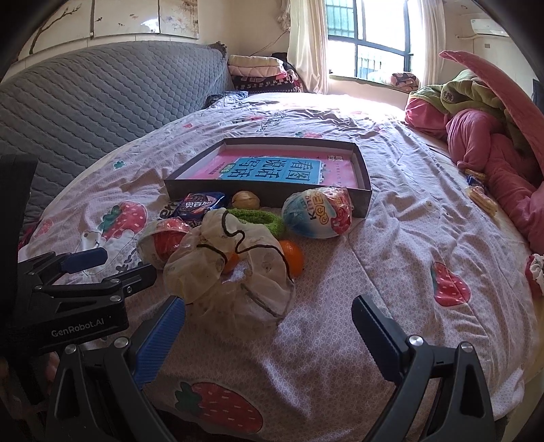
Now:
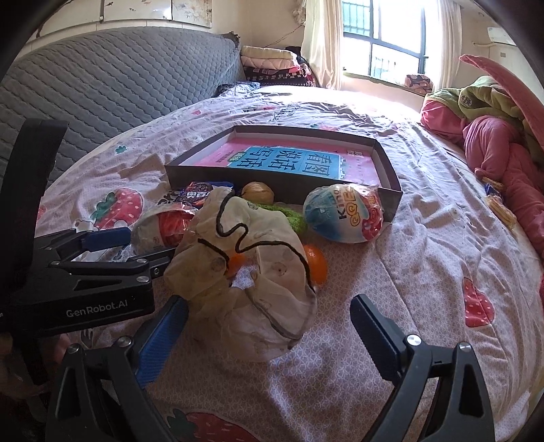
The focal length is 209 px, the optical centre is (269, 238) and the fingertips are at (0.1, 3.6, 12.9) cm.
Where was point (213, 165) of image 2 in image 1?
[206, 177]
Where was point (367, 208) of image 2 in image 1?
[333, 209]
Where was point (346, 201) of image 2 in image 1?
[315, 204]
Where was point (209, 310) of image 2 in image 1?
[209, 301]
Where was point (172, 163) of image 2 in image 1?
[169, 177]
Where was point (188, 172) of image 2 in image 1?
[185, 184]
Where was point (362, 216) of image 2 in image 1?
[330, 216]
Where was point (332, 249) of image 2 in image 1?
[309, 243]
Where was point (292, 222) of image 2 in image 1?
[272, 229]
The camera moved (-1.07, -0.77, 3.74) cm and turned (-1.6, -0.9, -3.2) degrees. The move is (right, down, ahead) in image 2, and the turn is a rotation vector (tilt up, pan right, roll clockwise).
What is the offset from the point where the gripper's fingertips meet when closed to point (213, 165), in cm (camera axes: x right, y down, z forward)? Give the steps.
Match in image 1: (206, 177)
Lens distortion: small
Without the rotation = (206, 177) rotated by (1.6, 0.9, 3.2) degrees = (213, 168)
Disparity in y = 168 - 165 = 3 px, too small to triangulate
Depth: about 31.1 cm
Right of the camera: about -9.0 cm
Down from the camera: about -11.6 cm
From the fingertips = (right, down, depth) - fingertips = (-9.0, -11.6, 31.1) - (0.1, 3.6, 12.9) = (-9.1, -15.2, 18.2) cm
Would closing now pinch that exact spot? no
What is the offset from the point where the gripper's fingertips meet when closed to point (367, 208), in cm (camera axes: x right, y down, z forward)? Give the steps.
Match in image 1: (333, 209)
Lens distortion: too large to triangulate
Depth: about 15.2 cm
Right of the camera: about 7.7 cm
Down from the camera: about -2.3 cm
From the fingertips = (right, down, depth) - fingertips = (7.7, -2.3, 15.2) - (0.1, 3.6, 12.9) = (7.6, -5.9, 2.3) cm
Would closing now pinch that exact spot? no
